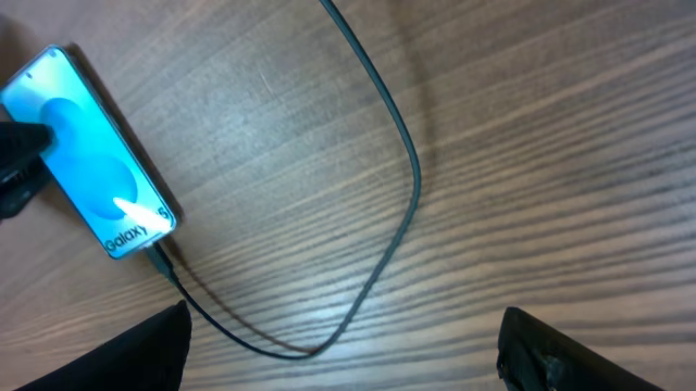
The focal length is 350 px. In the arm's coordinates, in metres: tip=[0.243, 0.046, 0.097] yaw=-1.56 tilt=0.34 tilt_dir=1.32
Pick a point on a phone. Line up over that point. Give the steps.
Phone: pixel (49, 96)
Where the gripper would land: (409, 196)
Error right in the picture ~ -0.254 m
Error up in the picture ~ 0.048 m
Picture right, in the arm's axes = (cos(yaw), sin(yaw)) = (cos(-1.56), sin(-1.56)) = (0.011, -1.000)
Picture up, in the arm's axes = (-sin(yaw), cos(yaw)) = (1.000, 0.011)
Move = error right * picture right + error up * picture up = -0.254 * (0.011, -1.000) + 0.048 * (1.000, 0.011) = (0.045, 0.255) m
Goal = tip + move = (0.243, 0.046) + (0.045, 0.255) = (0.288, 0.301) m
Length of the move = sqrt(0.045**2 + 0.255**2) = 0.259 m
Lined up before the move (within 0.02 m)? 0.259 >= 0.02, so no
